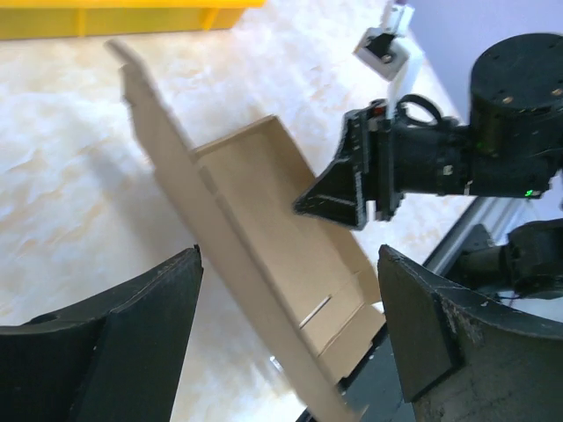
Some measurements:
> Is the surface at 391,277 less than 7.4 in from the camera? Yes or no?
Yes.
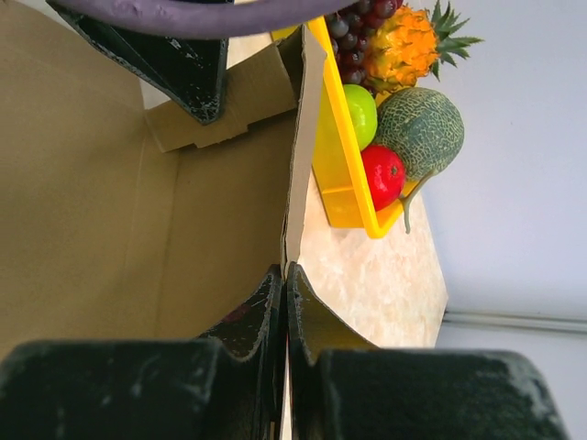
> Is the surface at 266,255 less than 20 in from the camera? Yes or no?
Yes.
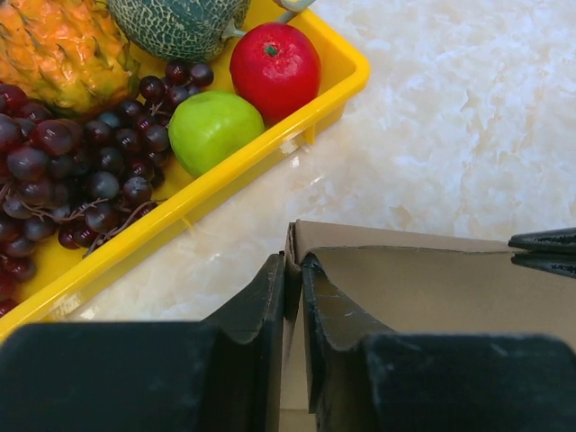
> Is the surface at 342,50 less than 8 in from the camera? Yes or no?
No.
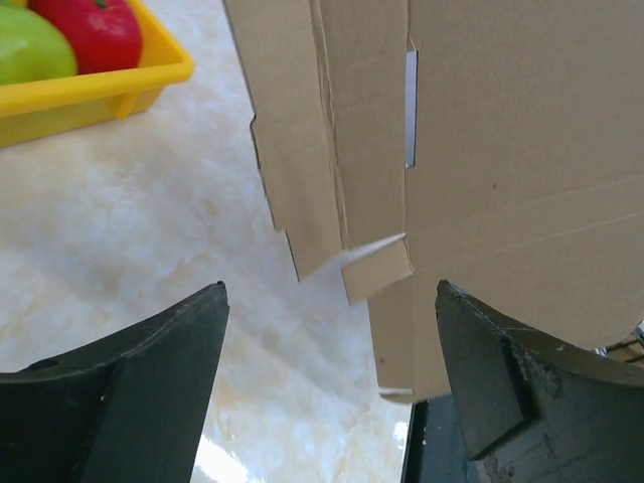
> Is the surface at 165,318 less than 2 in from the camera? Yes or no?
No.
